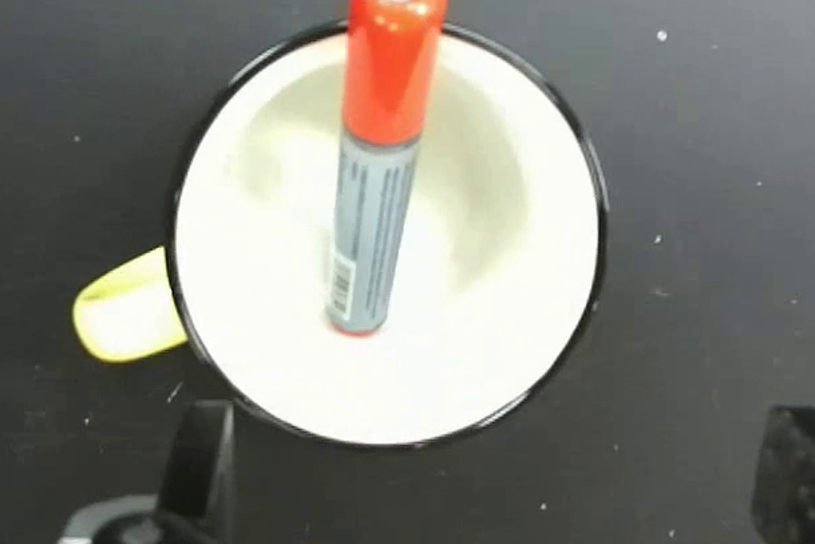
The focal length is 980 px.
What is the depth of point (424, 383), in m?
0.217
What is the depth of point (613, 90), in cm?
29.0
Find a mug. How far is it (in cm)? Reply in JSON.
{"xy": [411, 383], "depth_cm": 21.7}
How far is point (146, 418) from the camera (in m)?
0.315
